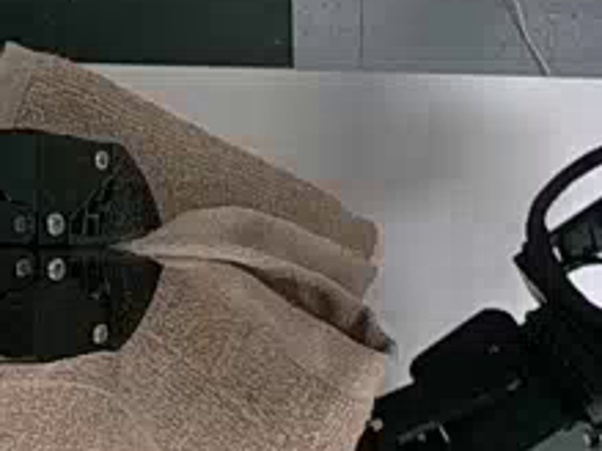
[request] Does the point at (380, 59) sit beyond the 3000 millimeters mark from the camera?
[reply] no
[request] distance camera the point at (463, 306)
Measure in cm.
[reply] 33.3 centimeters
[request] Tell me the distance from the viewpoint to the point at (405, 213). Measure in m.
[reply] 0.310 meters
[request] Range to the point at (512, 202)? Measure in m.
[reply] 0.336 meters
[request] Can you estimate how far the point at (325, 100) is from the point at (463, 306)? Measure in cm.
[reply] 14.1 centimeters
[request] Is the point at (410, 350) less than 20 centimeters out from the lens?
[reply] no
